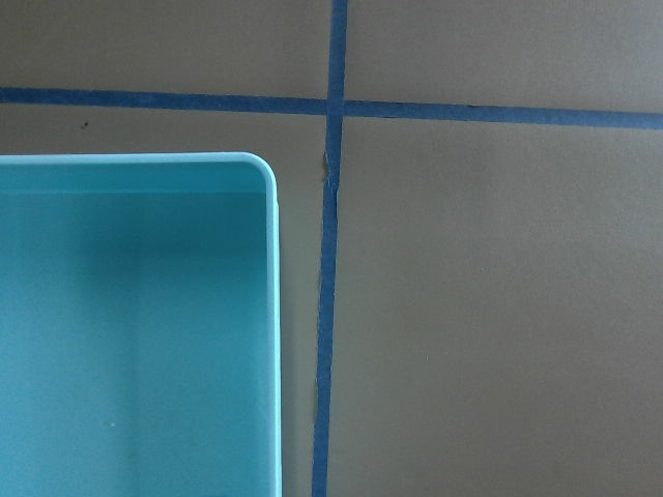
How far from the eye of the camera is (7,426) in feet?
1.040

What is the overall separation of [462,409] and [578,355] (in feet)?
0.282

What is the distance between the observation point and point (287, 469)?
1.060ft

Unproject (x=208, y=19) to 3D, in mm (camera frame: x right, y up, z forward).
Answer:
(-79, 146, 307)

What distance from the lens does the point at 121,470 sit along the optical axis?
319 mm

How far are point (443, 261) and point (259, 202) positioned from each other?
5.02 inches

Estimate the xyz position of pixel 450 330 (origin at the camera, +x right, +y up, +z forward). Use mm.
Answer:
(78, -56, 320)

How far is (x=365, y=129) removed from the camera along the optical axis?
312 millimetres

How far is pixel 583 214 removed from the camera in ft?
1.039

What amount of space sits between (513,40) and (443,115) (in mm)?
66

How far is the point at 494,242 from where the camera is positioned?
12.48 inches

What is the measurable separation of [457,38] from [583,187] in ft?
0.420

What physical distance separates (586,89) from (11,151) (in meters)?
0.377

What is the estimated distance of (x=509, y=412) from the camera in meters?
0.324

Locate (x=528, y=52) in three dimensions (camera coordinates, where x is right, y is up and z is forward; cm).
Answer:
(12.7, 12.6, 31.0)

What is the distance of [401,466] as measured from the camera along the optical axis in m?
0.325

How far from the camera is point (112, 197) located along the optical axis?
1.017ft

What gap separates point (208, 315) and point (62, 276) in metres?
0.098
